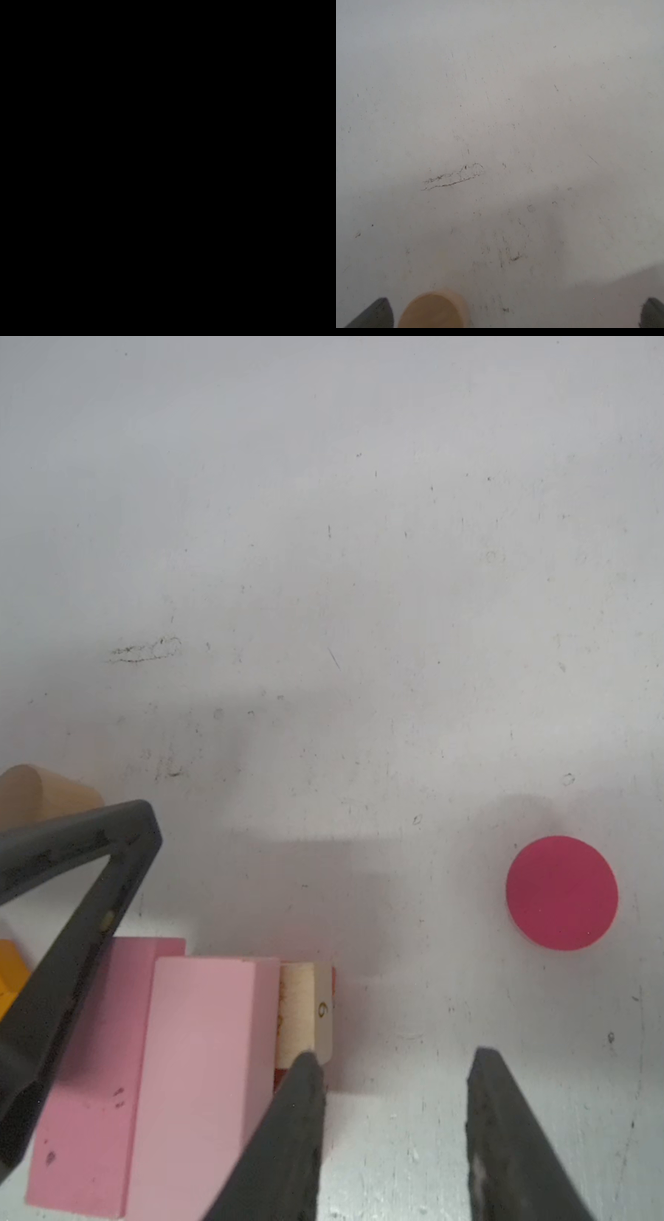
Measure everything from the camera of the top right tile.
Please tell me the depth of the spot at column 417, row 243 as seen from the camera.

I'd say 15.2 centimeters.

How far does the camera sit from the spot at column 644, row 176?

The camera is 16.9 centimeters from the spot at column 644, row 176.

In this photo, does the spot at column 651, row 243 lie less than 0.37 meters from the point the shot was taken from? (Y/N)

Y

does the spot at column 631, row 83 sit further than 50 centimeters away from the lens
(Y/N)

N

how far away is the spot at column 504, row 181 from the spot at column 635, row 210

I'd say 8.7 centimeters.

